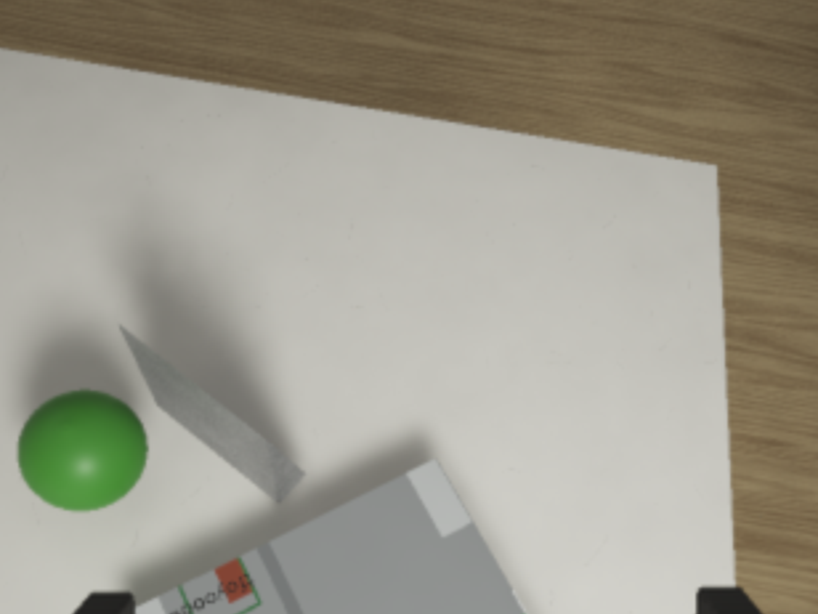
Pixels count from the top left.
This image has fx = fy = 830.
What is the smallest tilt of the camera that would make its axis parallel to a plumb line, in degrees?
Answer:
31 deg
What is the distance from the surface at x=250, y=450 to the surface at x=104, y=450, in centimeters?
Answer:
6.4 centimeters
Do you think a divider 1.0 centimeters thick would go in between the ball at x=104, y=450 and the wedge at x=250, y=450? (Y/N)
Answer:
Y
